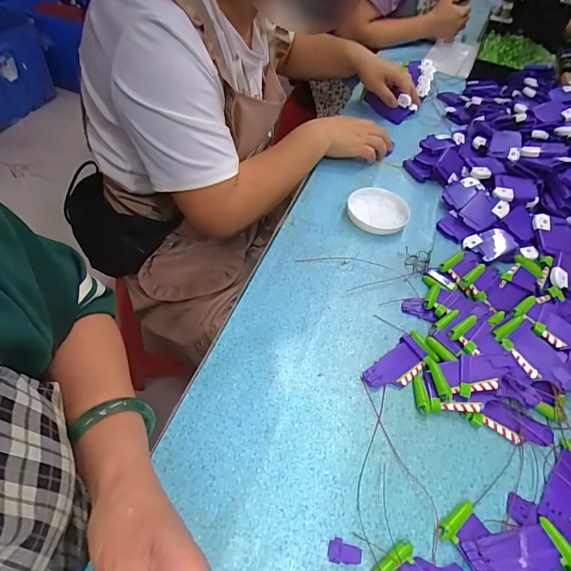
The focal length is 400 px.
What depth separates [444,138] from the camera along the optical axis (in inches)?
28.01

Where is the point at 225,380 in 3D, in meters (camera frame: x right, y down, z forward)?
(-0.062, 0.099, 0.417)

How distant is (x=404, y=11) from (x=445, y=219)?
868mm

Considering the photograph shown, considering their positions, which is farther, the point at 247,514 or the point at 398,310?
the point at 398,310

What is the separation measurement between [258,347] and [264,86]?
0.514m

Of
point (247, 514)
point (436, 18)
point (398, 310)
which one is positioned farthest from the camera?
point (436, 18)

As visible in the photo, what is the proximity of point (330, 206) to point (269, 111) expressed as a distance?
17.6cm

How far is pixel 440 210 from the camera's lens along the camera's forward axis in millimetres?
634

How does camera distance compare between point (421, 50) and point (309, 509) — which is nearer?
point (309, 509)

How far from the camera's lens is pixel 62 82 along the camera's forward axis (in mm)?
2133

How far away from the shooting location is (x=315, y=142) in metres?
0.646

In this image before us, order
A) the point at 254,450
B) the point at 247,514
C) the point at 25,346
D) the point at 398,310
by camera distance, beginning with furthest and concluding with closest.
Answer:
the point at 398,310, the point at 254,450, the point at 247,514, the point at 25,346

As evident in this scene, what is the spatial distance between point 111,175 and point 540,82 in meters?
0.855

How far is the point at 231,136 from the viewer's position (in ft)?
1.876

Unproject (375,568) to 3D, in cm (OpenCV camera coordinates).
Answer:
(7.3, 22.9, 32.4)

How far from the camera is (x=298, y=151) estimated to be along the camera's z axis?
2.027ft

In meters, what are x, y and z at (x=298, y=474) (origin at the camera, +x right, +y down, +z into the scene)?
(0.012, 0.174, 0.369)

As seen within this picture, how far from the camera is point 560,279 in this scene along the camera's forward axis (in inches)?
20.63

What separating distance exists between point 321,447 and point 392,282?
0.783 feet

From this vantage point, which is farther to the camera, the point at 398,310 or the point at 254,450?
the point at 398,310

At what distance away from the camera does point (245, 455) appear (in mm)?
376

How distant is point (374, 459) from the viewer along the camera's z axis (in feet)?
1.258

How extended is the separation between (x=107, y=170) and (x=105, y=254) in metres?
0.168
